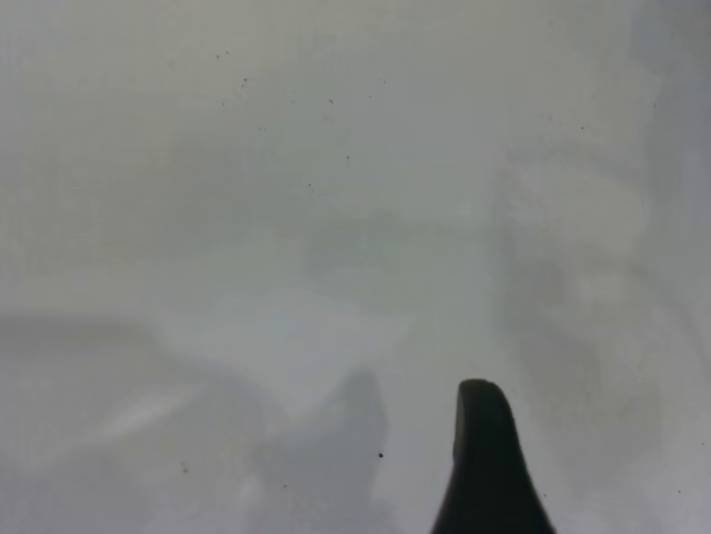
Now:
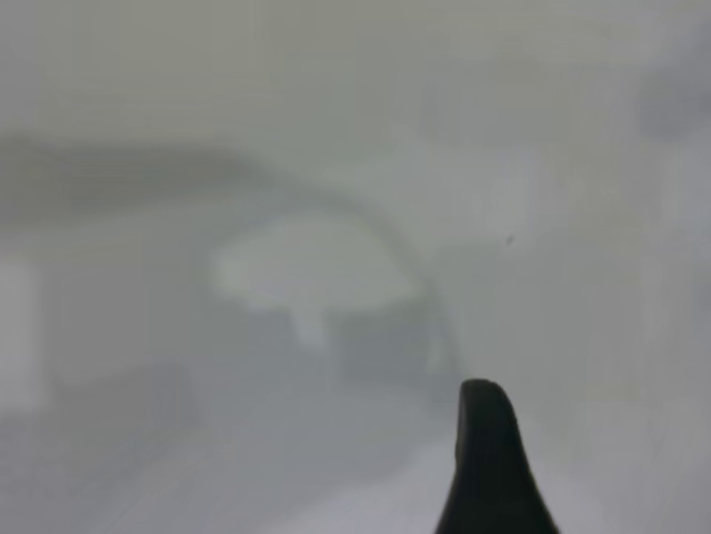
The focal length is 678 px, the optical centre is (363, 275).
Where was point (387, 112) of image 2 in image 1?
[236, 315]
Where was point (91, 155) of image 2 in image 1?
out of view
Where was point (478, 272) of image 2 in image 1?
[347, 485]
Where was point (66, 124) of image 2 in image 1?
out of view
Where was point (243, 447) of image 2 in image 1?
out of view
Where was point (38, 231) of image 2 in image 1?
out of view
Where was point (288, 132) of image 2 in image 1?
[117, 345]
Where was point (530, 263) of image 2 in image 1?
[404, 468]
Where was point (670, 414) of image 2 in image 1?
out of view
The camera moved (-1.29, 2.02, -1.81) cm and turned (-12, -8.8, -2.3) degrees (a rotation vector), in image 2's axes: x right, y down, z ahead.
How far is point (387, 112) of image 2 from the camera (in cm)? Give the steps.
In image 1: (236, 315)
Lens distortion: small
With the camera's turn undone = (236, 315) rotated by (12, 8.8, 2.3) degrees = (343, 169)
Disparity in y = 169 - 112 = 57 px
Pixels from centre = 169 - 275 = -106 px
Depth = (focal length * move down - pixels from centre * move ahead) / disparity = (678 * 2.02 - (-106) * (-1.81)) / 57 = (1369.56 - 191.86) / 57 = 1177.7 / 57 = 20.7 cm
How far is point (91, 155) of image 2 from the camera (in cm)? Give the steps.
In image 1: out of view, so can't triangulate
Depth by eye: about 17.7 cm
